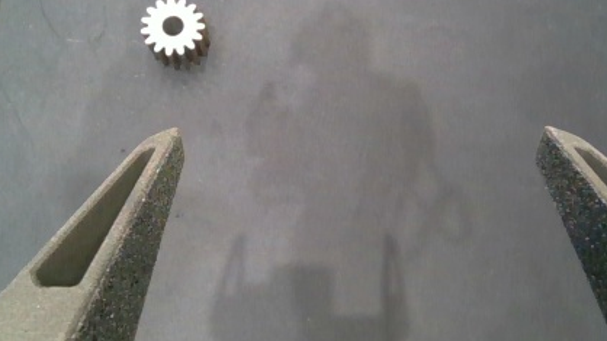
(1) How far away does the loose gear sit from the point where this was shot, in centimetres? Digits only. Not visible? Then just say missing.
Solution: 32.9
